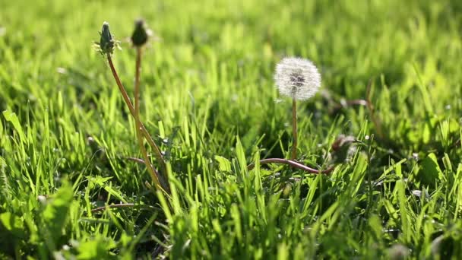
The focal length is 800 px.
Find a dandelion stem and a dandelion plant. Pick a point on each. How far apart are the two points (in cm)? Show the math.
Dandelion stem: at (139, 122), depth ~ 68.8 cm
Dandelion plant: at (135, 109), depth ~ 68.6 cm
Difference in the image plane ~ 1.1 cm
Depth difference = 68.8 - 68.6 = 0.2 cm
Distance = sqrt(difference in the image plane**2 + depth difference**2) = sqrt(1.1**2 + 0.2**2) = 1.1 cm
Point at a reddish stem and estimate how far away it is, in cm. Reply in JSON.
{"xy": [292, 165], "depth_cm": 72.8}
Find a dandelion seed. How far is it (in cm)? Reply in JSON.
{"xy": [296, 87], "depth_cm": 73.8}
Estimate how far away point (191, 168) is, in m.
0.786
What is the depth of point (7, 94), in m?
0.970
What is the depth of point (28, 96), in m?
0.979
